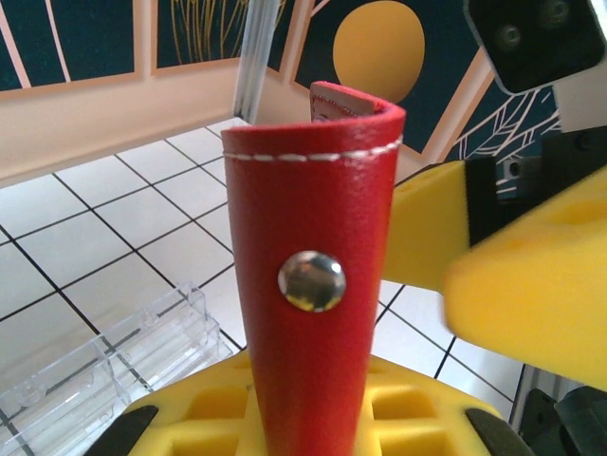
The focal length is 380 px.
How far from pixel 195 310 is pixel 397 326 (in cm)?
27.6

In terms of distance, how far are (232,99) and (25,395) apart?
0.69 meters

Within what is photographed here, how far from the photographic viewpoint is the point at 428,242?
5.83 inches

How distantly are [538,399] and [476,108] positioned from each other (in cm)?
43.9

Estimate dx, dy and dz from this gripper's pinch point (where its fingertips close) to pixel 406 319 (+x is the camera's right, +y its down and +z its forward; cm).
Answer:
(15.0, 9.5, 44.7)

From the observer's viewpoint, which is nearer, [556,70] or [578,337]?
[578,337]

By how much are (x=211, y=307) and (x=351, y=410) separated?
0.44 meters

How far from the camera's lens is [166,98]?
0.70 m

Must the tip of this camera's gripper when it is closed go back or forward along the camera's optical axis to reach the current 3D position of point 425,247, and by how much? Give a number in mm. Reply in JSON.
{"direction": "forward", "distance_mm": 54}

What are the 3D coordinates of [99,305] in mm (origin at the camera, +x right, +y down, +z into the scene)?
(-233, 86, 429)

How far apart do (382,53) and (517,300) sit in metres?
0.68

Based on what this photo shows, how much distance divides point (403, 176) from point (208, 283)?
17.19 inches

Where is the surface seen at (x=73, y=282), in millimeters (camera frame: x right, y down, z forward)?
(-271, 62, 442)

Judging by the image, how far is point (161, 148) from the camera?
26.60 inches

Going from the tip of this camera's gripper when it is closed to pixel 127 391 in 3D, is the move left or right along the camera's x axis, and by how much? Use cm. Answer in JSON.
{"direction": "left", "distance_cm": 17.6}

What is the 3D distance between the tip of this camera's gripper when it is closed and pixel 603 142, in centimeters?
11.7

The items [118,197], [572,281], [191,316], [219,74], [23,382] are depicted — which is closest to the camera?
[572,281]

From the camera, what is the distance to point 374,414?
0.07 meters

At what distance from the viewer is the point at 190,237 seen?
54.1 cm

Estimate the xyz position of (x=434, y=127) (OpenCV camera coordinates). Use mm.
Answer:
(236, -181, 662)

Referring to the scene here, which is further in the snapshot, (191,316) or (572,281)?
(191,316)

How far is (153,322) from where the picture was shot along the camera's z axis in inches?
16.94

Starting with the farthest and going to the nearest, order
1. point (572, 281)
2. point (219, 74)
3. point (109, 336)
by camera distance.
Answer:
1. point (219, 74)
2. point (109, 336)
3. point (572, 281)

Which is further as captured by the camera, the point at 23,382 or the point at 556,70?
the point at 23,382

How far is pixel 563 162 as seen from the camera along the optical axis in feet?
0.44

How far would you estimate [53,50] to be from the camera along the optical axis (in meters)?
0.51

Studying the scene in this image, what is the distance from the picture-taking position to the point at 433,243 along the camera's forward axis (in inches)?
5.86
